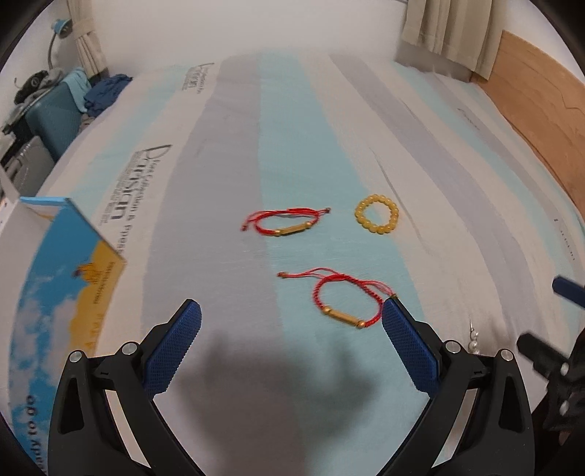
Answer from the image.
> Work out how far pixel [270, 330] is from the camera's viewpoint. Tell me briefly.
Looks like 19.6 centimetres.
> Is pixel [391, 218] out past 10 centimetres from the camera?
yes
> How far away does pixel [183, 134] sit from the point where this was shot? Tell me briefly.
It's 39.9 centimetres away.
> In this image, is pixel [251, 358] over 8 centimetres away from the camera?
yes
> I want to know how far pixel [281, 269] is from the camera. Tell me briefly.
It's roughly 23.1 centimetres from the lens.
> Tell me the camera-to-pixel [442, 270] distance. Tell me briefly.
It's 23.1 centimetres away.
